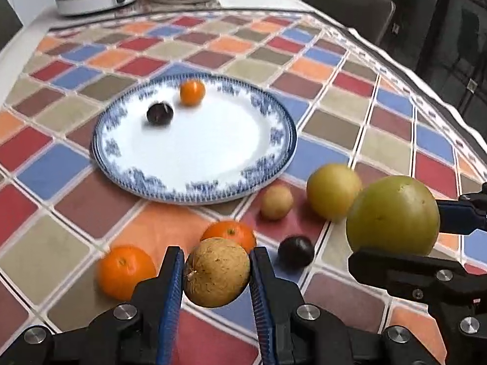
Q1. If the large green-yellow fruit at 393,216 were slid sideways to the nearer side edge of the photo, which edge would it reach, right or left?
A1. right

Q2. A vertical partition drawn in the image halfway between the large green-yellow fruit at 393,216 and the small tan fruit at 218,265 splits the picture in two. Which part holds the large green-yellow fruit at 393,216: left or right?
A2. right

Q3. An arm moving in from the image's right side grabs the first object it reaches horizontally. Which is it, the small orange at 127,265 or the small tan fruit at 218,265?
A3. the small tan fruit

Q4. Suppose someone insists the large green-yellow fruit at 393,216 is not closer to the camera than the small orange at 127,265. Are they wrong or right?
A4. wrong

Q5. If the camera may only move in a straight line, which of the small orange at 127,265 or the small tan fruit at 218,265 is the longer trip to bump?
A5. the small orange

